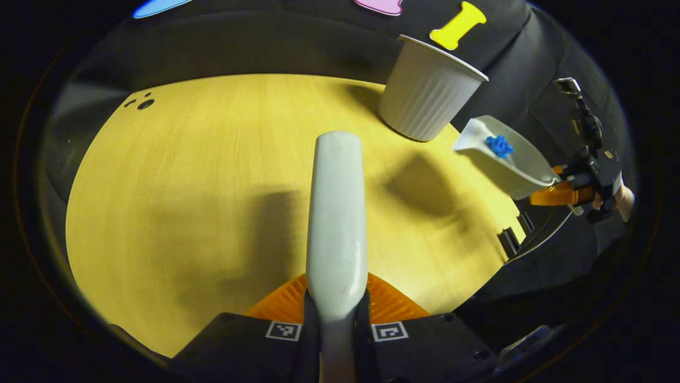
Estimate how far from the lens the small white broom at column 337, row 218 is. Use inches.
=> The depth is 4.7 inches.
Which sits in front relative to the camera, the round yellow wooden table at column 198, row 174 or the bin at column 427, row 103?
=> The nearer one is the round yellow wooden table.
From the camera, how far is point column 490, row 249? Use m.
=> The camera is 0.328 metres from point column 490, row 249.
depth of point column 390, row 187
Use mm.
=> It's roughly 347 millimetres from the lens.
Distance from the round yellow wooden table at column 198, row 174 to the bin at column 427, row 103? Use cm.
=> I'd say 48.2 centimetres.
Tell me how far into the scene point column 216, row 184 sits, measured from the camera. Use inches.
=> Maybe 10.1 inches.
